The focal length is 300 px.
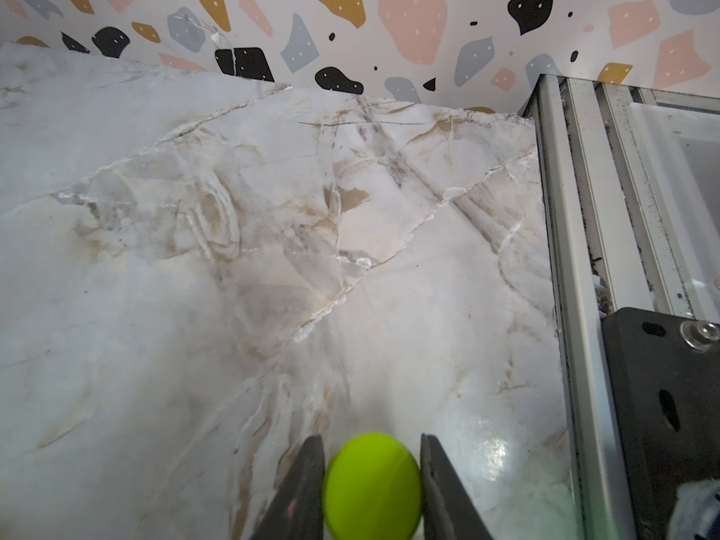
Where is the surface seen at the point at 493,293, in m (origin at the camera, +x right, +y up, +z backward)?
(0.072, -0.012, -0.158)

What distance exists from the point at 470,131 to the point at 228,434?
23.5cm

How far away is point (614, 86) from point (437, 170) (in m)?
0.19

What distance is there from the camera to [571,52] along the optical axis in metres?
0.25

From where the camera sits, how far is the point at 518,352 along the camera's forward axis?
14.2cm

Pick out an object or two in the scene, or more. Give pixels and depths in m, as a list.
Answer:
- lime-green cylinder (372, 486): 0.075 m

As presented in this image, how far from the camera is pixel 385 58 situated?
292 millimetres

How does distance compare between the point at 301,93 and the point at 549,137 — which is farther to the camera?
the point at 301,93

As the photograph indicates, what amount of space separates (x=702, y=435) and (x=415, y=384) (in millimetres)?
114

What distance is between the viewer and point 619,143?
0.22m

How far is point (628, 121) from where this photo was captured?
9.13 inches

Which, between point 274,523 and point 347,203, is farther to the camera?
point 347,203

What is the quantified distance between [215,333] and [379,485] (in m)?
0.11

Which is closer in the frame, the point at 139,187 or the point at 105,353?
the point at 105,353

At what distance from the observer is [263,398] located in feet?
0.44

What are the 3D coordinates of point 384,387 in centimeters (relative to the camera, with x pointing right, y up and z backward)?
(1.1, -5.0, -13.5)

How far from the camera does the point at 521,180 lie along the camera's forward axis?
0.20m

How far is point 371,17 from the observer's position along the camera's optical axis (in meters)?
0.27
